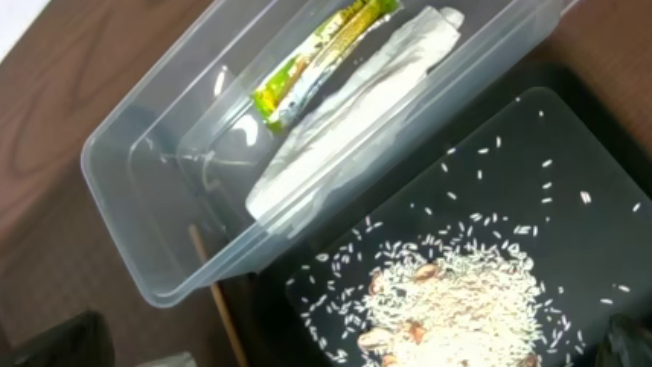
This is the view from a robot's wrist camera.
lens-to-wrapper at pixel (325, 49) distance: 14 in
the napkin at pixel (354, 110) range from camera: 13 in
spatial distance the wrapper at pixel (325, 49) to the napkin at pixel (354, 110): 2 in
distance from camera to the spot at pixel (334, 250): 15 in
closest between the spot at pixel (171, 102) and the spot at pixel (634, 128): The spot at pixel (634, 128)
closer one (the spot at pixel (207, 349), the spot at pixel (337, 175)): The spot at pixel (337, 175)
